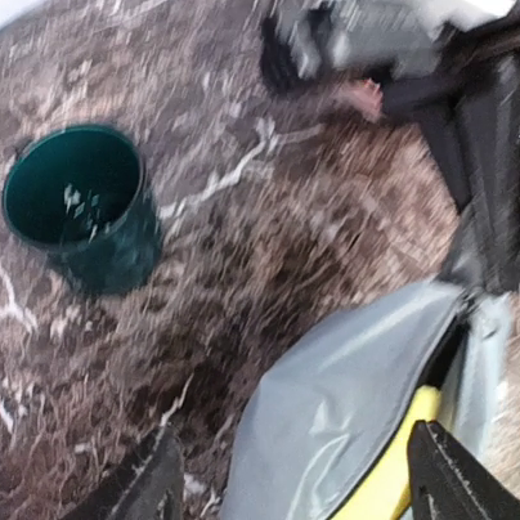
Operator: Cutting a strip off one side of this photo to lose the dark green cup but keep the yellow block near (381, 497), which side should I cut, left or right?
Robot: Left.
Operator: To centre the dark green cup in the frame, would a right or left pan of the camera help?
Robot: Left.
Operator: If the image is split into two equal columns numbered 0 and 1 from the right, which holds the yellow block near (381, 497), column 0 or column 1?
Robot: Column 0.
